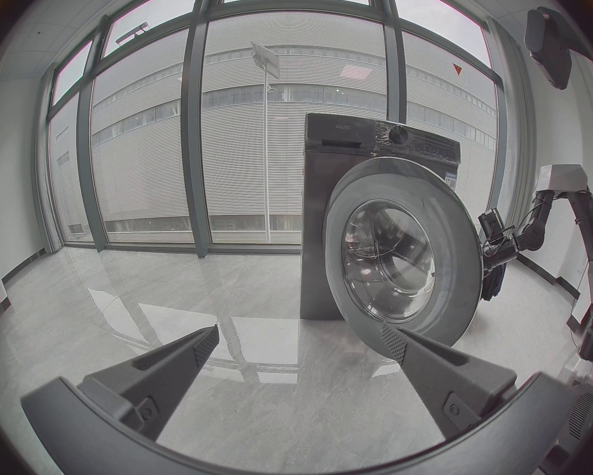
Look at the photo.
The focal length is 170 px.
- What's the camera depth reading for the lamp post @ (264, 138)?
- 1.138 m or so.
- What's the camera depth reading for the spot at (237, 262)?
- 1.289 m or so.
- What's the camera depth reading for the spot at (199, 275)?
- 1.096 m or so.
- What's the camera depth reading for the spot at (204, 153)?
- 1.165 m or so.
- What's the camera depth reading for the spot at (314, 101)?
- 1.032 m or so.
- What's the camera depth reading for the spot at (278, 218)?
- 1.368 m or so.
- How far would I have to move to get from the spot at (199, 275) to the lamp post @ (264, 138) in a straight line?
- Straight line: 1.073 m.
